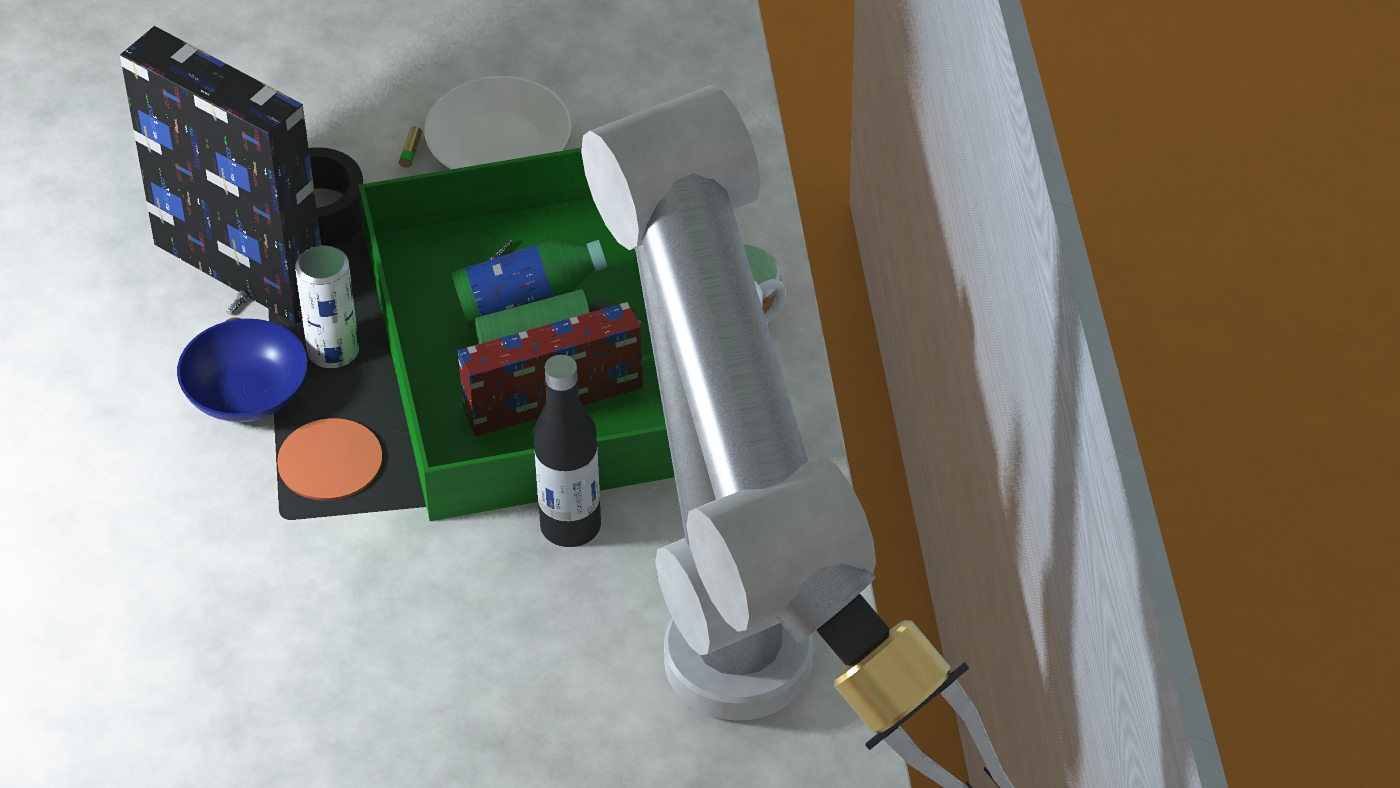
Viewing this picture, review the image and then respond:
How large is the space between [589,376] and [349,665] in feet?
1.30

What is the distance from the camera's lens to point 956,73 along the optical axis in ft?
12.15

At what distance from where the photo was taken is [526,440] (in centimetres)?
365.4

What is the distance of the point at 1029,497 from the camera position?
3508 millimetres

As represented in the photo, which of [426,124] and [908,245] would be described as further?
[908,245]

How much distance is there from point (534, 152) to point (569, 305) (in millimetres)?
296

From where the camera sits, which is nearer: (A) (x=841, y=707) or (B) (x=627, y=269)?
(A) (x=841, y=707)

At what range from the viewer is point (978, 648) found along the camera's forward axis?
3963 millimetres

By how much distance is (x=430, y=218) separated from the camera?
12.617 ft

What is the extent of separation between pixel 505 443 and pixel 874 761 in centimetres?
52.8

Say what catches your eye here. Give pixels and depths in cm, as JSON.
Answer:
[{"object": "battery", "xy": [410, 147], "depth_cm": 391.5}, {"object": "box", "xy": [520, 359], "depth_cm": 360.1}]

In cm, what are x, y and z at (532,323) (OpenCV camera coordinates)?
(-16.8, -7.1, 367.7)

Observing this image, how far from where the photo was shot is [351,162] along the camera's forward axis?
3.85 metres

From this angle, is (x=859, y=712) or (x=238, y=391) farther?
(x=238, y=391)

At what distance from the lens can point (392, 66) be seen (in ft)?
13.18

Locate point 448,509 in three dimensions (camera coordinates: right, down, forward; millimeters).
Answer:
(-246, 113, 3584)

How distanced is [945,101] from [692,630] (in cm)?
73.0

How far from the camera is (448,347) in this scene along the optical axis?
373.8 centimetres
